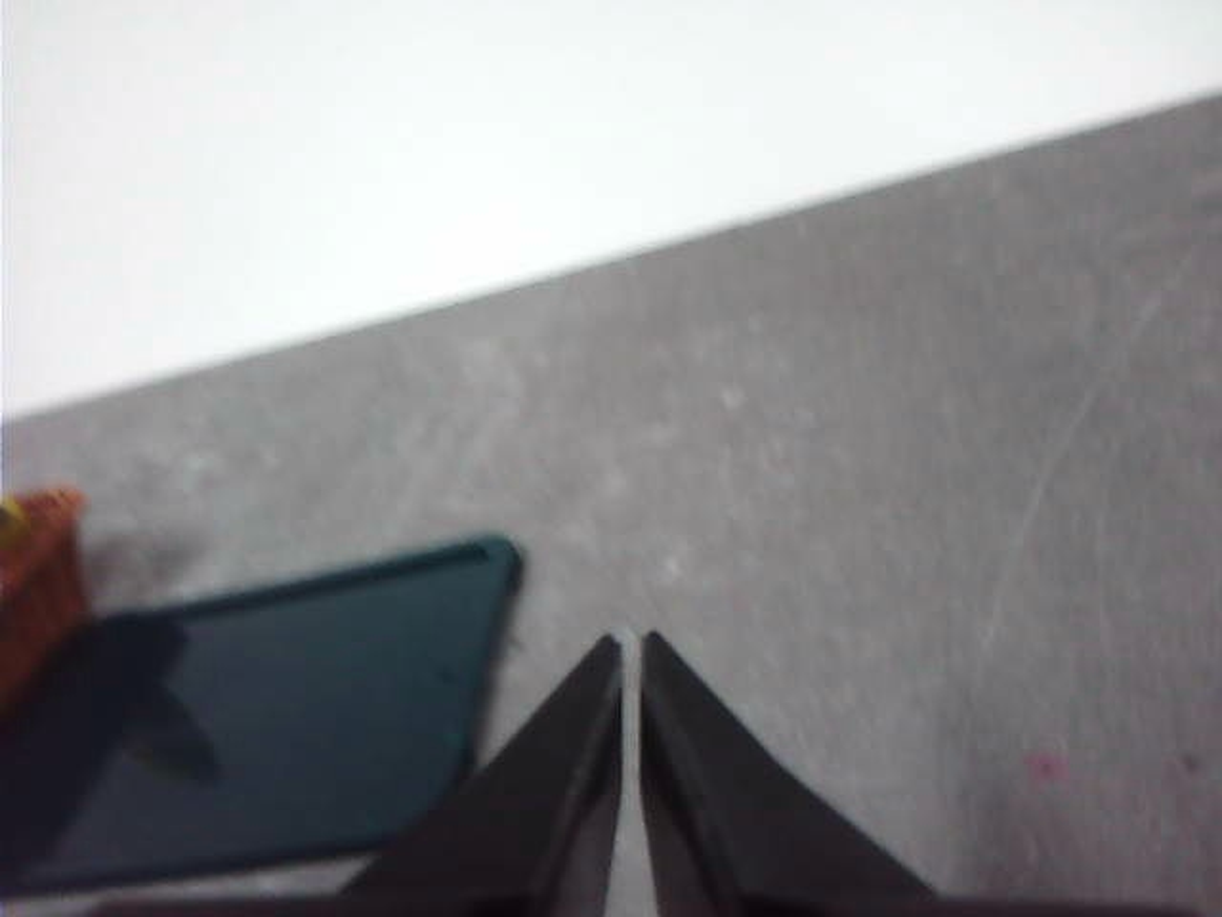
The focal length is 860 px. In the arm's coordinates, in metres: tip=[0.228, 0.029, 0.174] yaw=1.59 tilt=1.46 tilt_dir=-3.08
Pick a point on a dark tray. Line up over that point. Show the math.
Dark tray: at (289, 709)
Going straight down, the gripper lands: below the picture
Offset right in the picture ≈ -0.202 m
Offset up in the picture ≈ 0.184 m
Picture right, in the arm's axes = (cos(yaw), sin(yaw)) = (cos(1.59), sin(1.59)) = (-0.019, 1.000)
Picture up, in the arm's axes = (-sin(yaw), cos(yaw)) = (-1.000, -0.019)
Move = offset right × picture right + offset up × picture up = -0.202 × (-0.019, 1.000) + 0.184 × (-1.000, -0.019) = (-0.180, -0.205) m
Goal = tip + move = (0.228, 0.029) + (-0.180, -0.205) = (0.048, -0.176) m
Distance to move = √((-0.180)² + (-0.205)²) = 0.273 m
Lined up before the move (within 0.02 m)? 0.273 ≥ 0.02, so no
